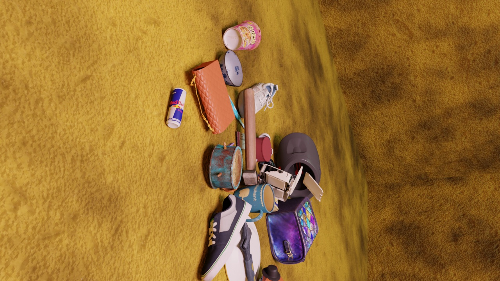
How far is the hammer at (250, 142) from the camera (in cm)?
109.1
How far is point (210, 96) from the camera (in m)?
0.924
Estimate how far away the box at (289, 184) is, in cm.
108.1
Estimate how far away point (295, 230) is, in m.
1.232
